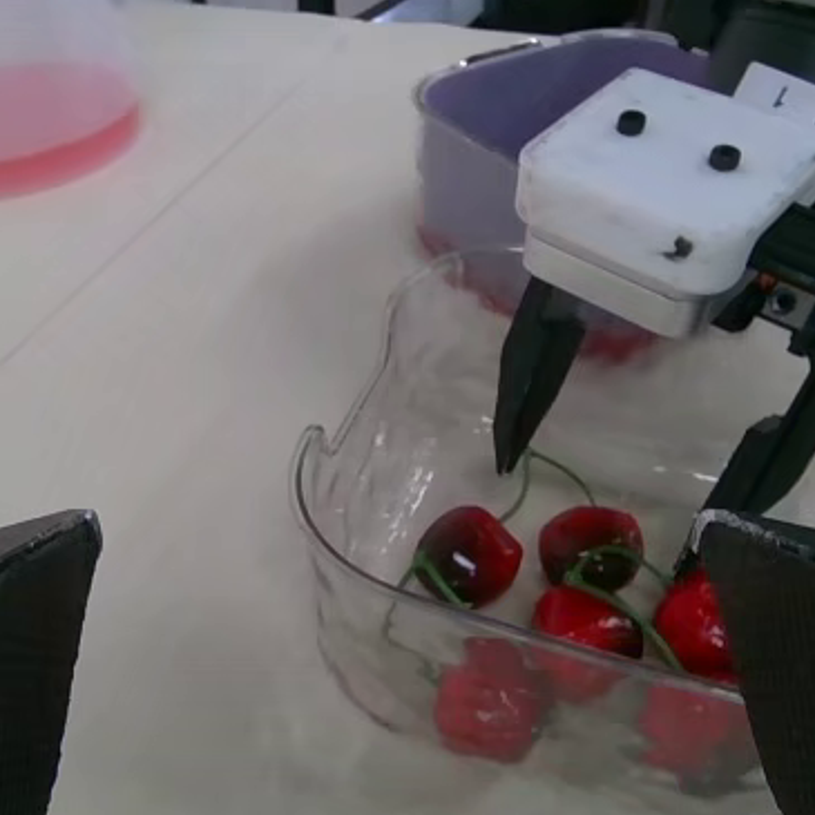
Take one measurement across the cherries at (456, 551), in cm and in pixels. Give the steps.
Actual span ≈ 2.9 cm
Edges: (429, 530), (507, 589)
Span in the image = √((507 - 429)² + (589 - 530)²) = 98 px
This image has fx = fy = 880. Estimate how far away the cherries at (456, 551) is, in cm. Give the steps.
Distance from the camera = focal length · actual span / span in the image = 880 · 2.9 / 98 = 26.0 cm
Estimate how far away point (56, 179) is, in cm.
49.2
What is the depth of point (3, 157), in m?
0.472
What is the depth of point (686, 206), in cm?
15.2
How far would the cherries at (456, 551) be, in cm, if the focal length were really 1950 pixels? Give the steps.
Distance from the camera = focal length · actual span / span in the image = 1950 · 2.9 / 98 = 57.7 cm
